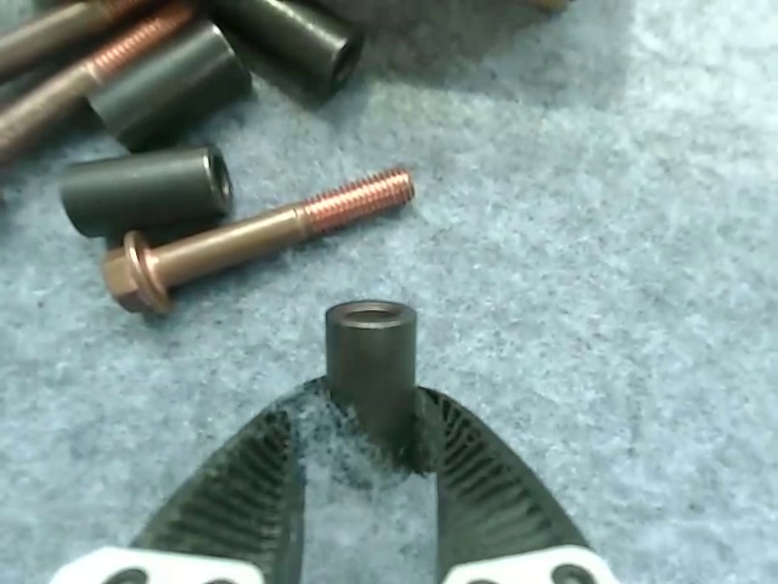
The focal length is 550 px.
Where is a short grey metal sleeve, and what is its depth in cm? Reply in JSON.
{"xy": [190, 78], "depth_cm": 12.7}
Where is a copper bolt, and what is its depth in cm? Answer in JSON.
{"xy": [139, 273], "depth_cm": 12.2}
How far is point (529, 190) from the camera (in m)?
0.14
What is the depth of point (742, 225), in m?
0.15
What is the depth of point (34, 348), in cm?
13.6
